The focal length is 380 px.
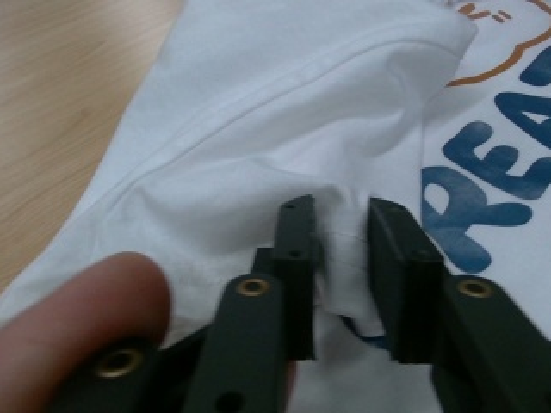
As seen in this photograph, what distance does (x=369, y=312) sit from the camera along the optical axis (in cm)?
9.1

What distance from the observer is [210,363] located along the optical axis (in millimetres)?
54

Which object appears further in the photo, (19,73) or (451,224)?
(19,73)

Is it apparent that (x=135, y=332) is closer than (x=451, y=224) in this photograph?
Yes

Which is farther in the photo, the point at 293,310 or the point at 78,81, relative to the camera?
the point at 78,81

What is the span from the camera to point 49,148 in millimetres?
190

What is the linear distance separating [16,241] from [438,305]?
16.3 cm

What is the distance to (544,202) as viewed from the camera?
0.100 meters

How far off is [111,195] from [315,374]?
0.266 ft

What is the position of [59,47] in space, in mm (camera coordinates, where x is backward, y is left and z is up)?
(-248, 136, 101)

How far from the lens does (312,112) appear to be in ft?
0.418

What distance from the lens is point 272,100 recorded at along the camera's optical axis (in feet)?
0.430

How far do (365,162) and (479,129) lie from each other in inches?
1.91

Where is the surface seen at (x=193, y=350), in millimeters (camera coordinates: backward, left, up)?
(-66, 14, -25)

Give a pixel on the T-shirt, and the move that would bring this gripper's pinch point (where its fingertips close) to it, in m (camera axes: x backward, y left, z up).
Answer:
(288, 110), offset (-0.015, 0.015, 0.040)

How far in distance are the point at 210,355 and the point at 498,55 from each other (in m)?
0.176

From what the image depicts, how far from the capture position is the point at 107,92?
208 millimetres

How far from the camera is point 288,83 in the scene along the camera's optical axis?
0.136 meters
